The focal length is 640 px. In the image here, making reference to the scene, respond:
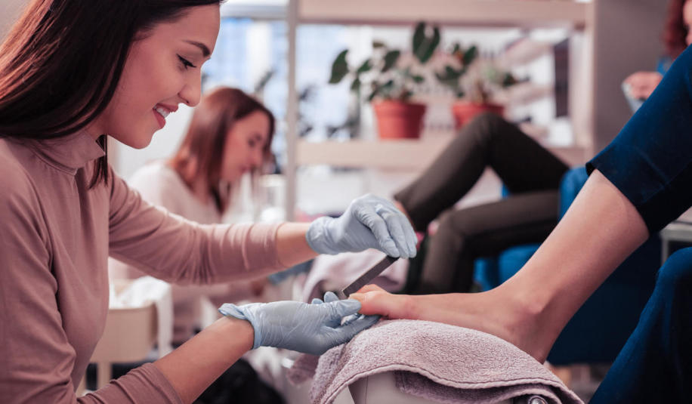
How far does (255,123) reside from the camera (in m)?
2.15

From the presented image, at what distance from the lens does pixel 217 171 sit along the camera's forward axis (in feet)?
6.87

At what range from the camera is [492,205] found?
5.44 ft

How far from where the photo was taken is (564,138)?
2.79 m

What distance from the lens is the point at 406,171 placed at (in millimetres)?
2623

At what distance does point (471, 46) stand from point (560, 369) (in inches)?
46.2

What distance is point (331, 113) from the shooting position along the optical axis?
10.4 ft

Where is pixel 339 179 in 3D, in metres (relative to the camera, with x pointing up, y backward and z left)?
(0.12, -3.41, 0.03)

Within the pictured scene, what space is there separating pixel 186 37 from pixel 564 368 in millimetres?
1787

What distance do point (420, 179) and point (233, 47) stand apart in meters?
2.10

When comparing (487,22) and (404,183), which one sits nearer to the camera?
(487,22)

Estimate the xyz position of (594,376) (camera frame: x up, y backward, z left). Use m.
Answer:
(-0.62, -2.26, -0.88)

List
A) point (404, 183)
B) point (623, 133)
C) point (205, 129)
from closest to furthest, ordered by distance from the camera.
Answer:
point (623, 133)
point (205, 129)
point (404, 183)

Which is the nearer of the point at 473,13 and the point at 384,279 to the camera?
the point at 384,279

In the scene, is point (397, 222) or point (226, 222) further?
point (226, 222)

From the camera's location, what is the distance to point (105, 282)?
0.86m

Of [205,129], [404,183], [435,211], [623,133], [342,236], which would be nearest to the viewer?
[623,133]

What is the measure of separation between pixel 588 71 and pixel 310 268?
1223mm

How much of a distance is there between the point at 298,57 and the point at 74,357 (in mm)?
1758

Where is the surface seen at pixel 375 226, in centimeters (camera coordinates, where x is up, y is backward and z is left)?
(-4, -94, -4)

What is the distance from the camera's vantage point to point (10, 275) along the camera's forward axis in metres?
0.63

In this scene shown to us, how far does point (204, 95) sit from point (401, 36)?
1791mm

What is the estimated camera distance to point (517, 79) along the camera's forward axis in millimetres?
2352
